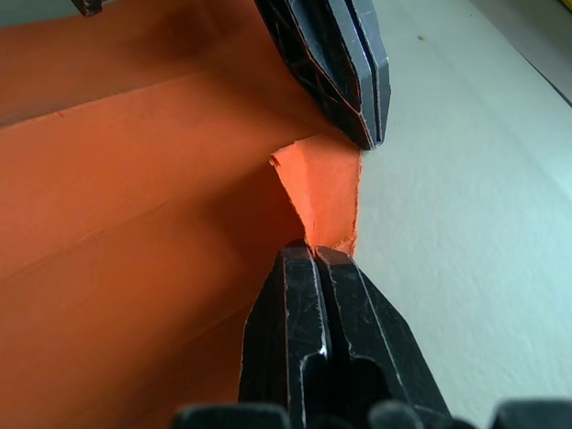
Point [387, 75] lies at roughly 0.115 m from the camera.
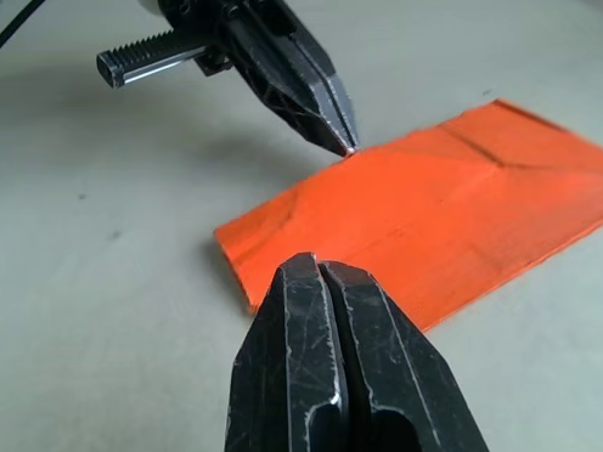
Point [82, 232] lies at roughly 0.201 m from the camera.
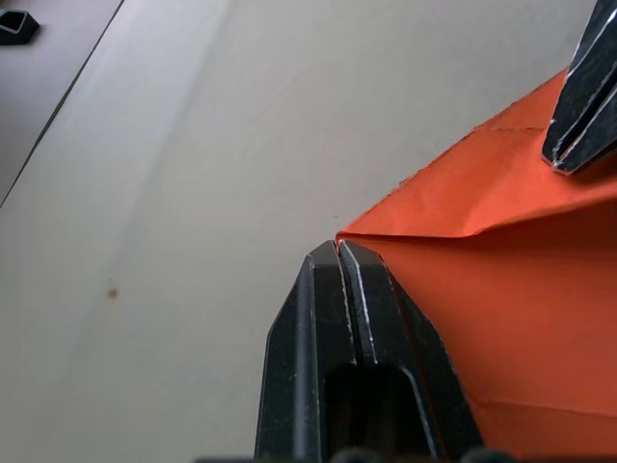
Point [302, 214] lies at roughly 0.112 m from the camera.
